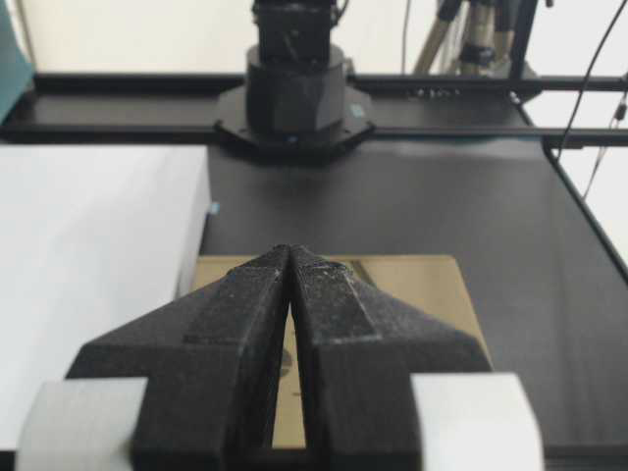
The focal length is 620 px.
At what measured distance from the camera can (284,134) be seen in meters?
0.70
